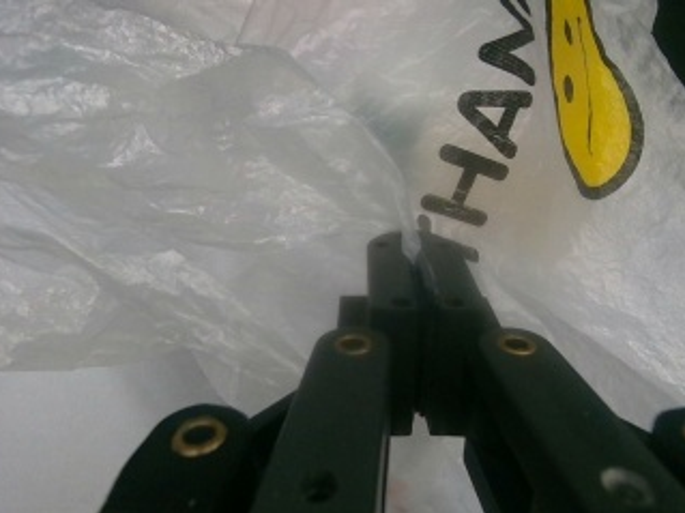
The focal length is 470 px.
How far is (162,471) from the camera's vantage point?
2.05 inches

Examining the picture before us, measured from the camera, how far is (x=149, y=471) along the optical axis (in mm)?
52

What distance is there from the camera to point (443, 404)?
0.08 m

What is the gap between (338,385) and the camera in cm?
6.3

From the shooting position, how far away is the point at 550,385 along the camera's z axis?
6.1cm

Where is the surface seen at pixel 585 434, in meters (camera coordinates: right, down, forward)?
(0.028, 0.020, 0.052)

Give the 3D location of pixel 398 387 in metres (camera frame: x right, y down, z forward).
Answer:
(0.009, 0.022, 0.077)

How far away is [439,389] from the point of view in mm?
77

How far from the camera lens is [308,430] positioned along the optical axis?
5.6cm

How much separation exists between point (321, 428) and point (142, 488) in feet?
0.07

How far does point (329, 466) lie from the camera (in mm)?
51

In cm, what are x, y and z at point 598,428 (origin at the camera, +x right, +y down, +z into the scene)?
(3.0, 2.0, 5.3)

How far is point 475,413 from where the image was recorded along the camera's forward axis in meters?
0.07
